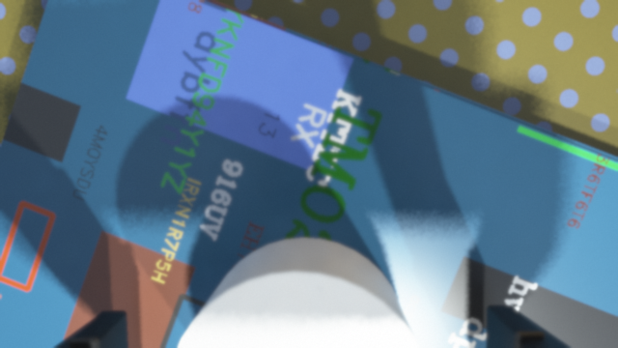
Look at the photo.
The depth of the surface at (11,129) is 4.4 inches.
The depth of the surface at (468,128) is 4.2 inches.
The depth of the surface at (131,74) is 4.3 inches.
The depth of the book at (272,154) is 4.3 inches.
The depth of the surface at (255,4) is 4.6 inches.
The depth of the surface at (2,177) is 4.4 inches.
